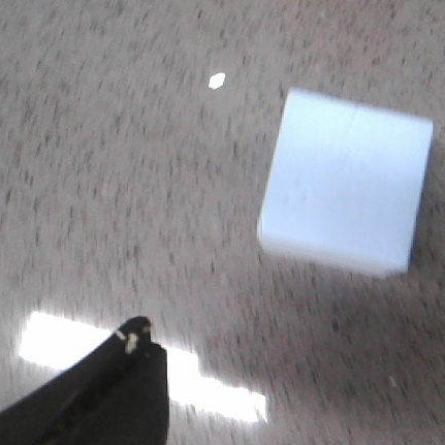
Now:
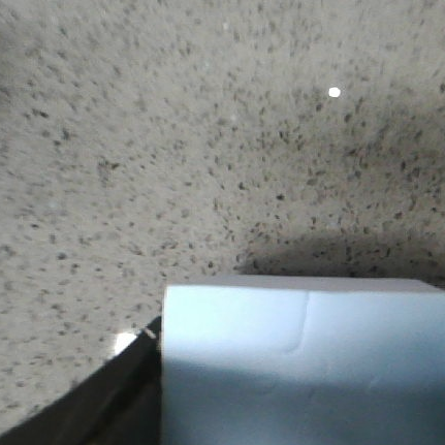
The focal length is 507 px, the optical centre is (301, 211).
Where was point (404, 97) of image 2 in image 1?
[172, 22]
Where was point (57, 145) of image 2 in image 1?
out of view
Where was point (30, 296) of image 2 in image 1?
out of view
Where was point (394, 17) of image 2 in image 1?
out of view
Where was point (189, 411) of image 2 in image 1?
moved
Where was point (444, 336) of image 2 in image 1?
moved
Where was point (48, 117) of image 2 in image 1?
out of view
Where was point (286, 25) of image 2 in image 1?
out of view
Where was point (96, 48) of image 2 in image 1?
out of view
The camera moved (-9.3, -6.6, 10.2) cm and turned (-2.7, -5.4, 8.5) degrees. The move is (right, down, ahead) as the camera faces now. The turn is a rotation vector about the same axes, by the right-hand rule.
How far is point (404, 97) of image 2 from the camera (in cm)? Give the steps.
Same point in image 1: (172, 22)
Lens distortion: small
Corrected for the turn = (172, 22) rotated by (2.7, 5.4, -8.5) degrees = (192, 17)
Parallax in x = 192 - 404 = -212 px
Pixels from centre = 192 - 301 = -109 px
Depth = (focal length · move right - pixels from centre · move ahead) / parallax = (507 · (-9.3) - (-109) · 10.2) / (-212) = (-4715.1 - (-1111.8)) / (-212) = -3603.3 / (-212) = 17.0 cm
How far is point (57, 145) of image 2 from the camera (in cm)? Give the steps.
Same point in image 1: out of view, so can't triangulate
Estimated depth ≈ 18.0 cm
